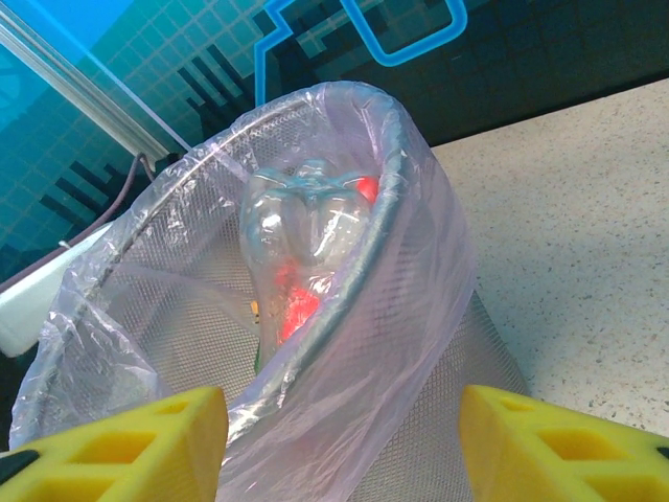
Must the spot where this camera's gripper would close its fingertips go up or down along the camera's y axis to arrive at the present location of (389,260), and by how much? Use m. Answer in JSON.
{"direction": "up", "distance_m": 0.033}

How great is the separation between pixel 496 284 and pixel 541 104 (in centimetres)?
27.3

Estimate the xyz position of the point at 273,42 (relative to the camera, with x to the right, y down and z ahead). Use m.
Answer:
(-0.091, -0.308, 0.589)

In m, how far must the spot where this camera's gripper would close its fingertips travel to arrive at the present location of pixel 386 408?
0.07

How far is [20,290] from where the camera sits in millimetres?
398

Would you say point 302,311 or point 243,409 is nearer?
point 243,409

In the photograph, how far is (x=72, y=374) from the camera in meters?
0.25

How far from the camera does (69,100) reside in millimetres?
763

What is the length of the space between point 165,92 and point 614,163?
2.314 feet

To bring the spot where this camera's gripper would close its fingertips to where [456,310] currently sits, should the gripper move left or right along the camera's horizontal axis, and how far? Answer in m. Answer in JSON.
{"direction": "right", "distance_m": 0.053}

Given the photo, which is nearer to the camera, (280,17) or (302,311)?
(302,311)

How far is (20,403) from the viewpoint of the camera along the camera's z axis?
22.8 centimetres

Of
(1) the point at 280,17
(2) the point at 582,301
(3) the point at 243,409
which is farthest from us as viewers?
(1) the point at 280,17

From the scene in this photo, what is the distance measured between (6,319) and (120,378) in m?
0.21

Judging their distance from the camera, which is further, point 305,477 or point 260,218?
point 260,218

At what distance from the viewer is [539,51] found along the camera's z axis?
1.588 feet

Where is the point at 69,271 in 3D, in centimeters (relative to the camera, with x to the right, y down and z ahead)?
(-19.2, 1.2, 29.3)

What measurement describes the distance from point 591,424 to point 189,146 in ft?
2.90

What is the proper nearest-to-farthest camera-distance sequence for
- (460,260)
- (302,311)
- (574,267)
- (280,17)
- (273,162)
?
(460,260), (302,311), (273,162), (574,267), (280,17)

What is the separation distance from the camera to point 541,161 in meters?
0.49

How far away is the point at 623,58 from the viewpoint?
1.515ft

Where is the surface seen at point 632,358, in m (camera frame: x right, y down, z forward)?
(0.234, 0.081, 0.318)

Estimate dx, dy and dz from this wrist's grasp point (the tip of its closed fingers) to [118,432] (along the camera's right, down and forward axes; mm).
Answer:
(-39, -4, -23)

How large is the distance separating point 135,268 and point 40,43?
2.155 feet

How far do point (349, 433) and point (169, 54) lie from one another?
707 mm

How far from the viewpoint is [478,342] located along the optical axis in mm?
252

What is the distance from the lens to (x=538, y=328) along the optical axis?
0.38 meters
